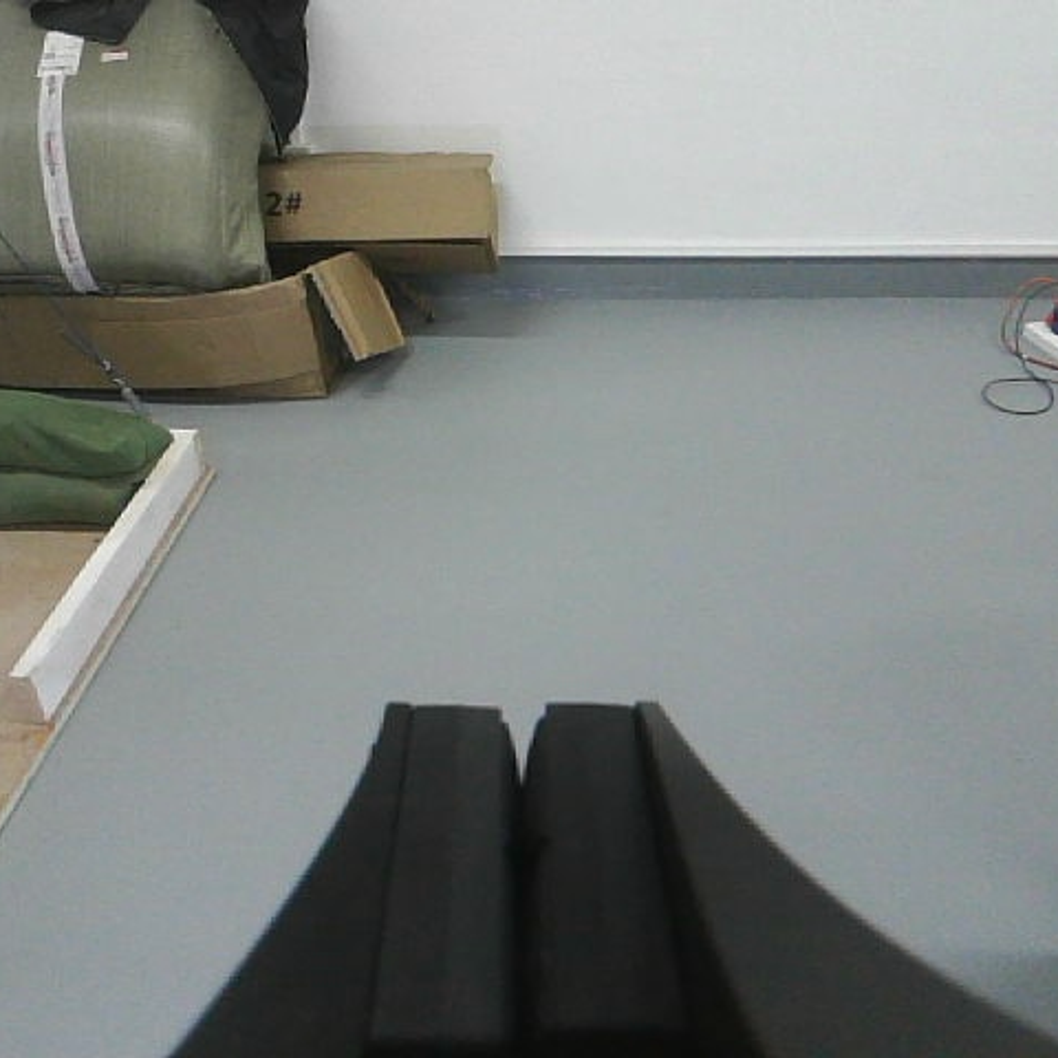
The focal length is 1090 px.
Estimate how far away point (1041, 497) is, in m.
1.86
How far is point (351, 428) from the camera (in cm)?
212.6
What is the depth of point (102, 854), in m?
1.25
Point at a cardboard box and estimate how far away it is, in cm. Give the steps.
Location: (413, 210)
Edge pixels: (379, 155), (379, 267)
Apparent span = 267 - 155 = 112 px
True span ≈ 24.8 cm
Depth = focal length * true span / apparent span = 1090 * 24.8 / 112 = 241.4 cm
